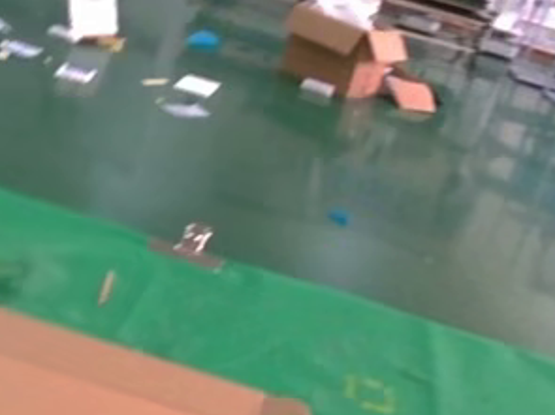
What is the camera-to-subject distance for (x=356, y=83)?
428.4cm

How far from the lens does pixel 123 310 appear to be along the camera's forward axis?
605 millimetres

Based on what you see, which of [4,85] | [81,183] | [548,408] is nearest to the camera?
[548,408]

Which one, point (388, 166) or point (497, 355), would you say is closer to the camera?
point (497, 355)

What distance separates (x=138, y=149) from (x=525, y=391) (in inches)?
97.68

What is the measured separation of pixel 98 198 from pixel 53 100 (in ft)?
2.898

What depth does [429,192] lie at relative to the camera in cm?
346.9

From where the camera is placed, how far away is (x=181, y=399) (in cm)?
51.8

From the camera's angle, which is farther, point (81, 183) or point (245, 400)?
point (81, 183)

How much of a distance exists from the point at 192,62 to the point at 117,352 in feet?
12.621

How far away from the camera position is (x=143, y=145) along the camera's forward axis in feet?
9.870

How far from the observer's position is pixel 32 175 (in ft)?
8.260

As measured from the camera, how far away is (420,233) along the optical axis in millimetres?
2992

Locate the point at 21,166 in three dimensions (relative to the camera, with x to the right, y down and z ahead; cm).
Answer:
(-88.7, -14.2, 255.2)

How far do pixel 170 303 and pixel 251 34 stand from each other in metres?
4.795

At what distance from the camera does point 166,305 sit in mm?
628

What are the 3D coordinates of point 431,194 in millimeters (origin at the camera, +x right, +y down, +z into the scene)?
(713, -58, 3443)

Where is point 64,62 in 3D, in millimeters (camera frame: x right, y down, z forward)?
(-1056, -716, 3691)

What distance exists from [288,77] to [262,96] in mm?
531

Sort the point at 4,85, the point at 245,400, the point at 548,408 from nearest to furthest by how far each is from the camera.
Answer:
the point at 245,400
the point at 548,408
the point at 4,85

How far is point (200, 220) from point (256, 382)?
2019 millimetres

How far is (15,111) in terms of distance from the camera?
2957 mm

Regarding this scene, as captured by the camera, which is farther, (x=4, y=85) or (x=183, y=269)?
(x=4, y=85)
